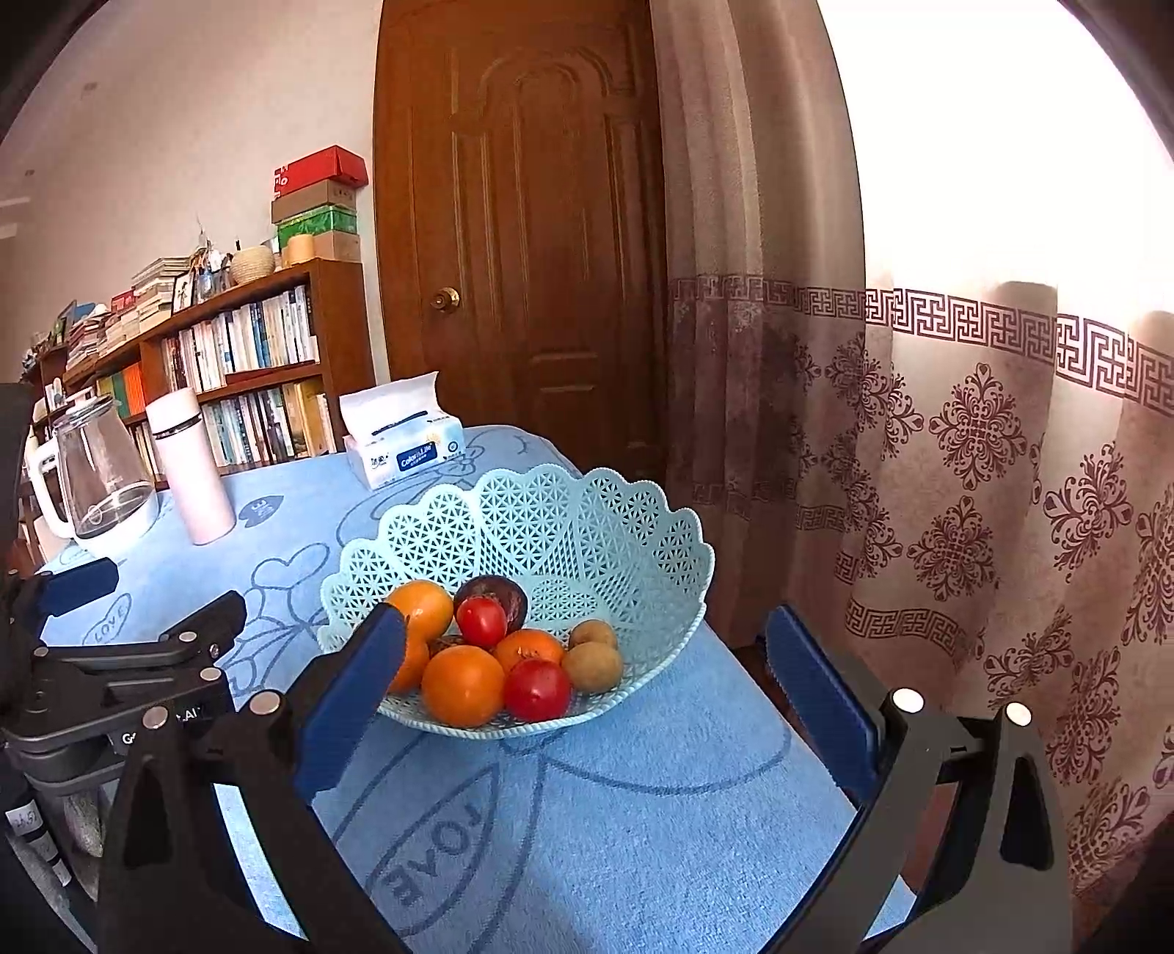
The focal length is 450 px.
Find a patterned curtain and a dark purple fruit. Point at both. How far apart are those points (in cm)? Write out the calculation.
Patterned curtain: pixel (954, 478), depth ≈ 39.2 cm
Dark purple fruit: pixel (507, 591), depth ≈ 24.6 cm
Difference across the image ≈ 47.9 cm
Depth difference = 39.2 - 24.6 = 14.6 cm
Total distance = √(difference across the image² + depth difference²) = √(47.9² + 14.6²) = 50.1 cm
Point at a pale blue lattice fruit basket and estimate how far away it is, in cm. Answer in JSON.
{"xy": [558, 529], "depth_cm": 31.8}
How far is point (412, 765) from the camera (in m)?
0.168
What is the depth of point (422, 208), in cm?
101.0
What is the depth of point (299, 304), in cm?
94.4
